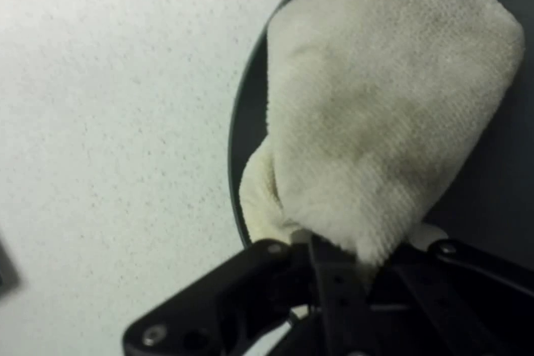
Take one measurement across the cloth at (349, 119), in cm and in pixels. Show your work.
Physical span: about 7.4 cm
Edges: (267, 105), (476, 142)
Span in pixels = sqrt((476 - 267)^2 + (142 - 105)^2) = 212 px
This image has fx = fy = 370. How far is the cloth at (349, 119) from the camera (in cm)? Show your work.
Depth = focal length * physical span / span in pixels = 370 * 7.4 / 212 = 12.9 cm
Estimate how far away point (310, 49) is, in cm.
13.7
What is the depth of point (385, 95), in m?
0.13
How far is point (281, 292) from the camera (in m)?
0.12
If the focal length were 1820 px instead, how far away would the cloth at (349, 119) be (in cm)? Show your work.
Depth = focal length * physical span / span in pixels = 1820 * 7.4 / 212 = 63.5 cm
